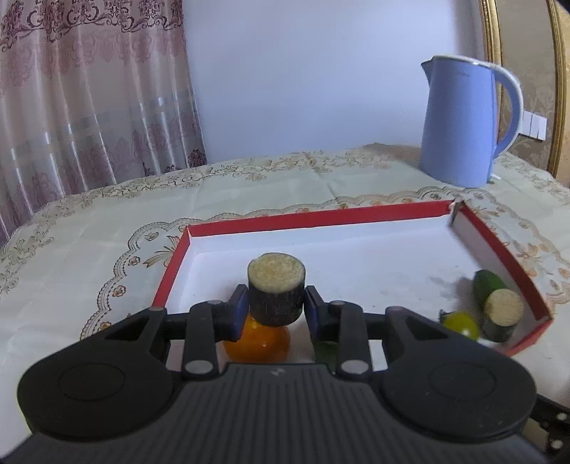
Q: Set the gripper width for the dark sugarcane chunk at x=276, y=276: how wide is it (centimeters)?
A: about 2.9cm
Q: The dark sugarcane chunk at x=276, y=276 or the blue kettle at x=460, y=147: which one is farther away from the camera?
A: the blue kettle
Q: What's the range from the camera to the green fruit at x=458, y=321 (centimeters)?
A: about 14.3cm
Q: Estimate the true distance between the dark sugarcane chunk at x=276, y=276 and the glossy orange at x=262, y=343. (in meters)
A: about 0.049m
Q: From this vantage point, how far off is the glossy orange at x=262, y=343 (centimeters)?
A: about 15.3cm
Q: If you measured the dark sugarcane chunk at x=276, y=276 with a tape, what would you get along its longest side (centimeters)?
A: about 4.3cm
